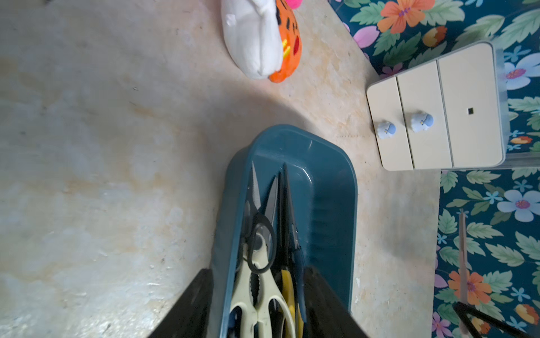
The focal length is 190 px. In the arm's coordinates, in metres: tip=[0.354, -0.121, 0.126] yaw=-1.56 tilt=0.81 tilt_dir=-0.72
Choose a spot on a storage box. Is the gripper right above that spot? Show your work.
Storage box: at (329, 190)
Spot straight below the gripper: (196, 234)
Offset right in the image ≈ 0.164 m
Offset up in the image ≈ 0.039 m
Image right, in the arm's axes = (cos(yaw), sin(yaw)) = (cos(-1.56), sin(-1.56)) = (0.011, -1.000)
Image up, in the arm's axes = (-sin(yaw), cos(yaw)) = (1.000, 0.011)
Move = offset right × image right + offset up × image up = 0.164 × (0.011, -1.000) + 0.039 × (1.000, 0.011) = (0.041, -0.164) m
New position = tip + move = (0.354, -0.121) + (0.041, -0.164) = (0.395, -0.285) m
Length of the move = √(0.041² + (-0.164)²) = 0.169 m
Lined up (within 0.02 m)? 0.169 ≥ 0.02, so no
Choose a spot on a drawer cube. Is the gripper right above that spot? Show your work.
Drawer cube: at (423, 147)
Spot straight below the gripper: (196, 234)
Offset right in the image ≈ 0.383 m
Offset up in the image ≈ 0.113 m
Image right, in the arm's axes = (cos(yaw), sin(yaw)) = (cos(-1.56), sin(-1.56)) = (0.011, -1.000)
Image up, in the arm's axes = (-sin(yaw), cos(yaw)) = (1.000, 0.011)
Move = offset right × image right + offset up × image up = 0.383 × (0.011, -1.000) + 0.113 × (1.000, 0.011) = (0.117, -0.382) m
New position = tip + move = (0.354, -0.121) + (0.117, -0.382) = (0.471, -0.503) m
Length of the move = √(0.117² + (-0.382)²) = 0.400 m
Lined up (within 0.02 m)? 0.400 ≥ 0.02, so no
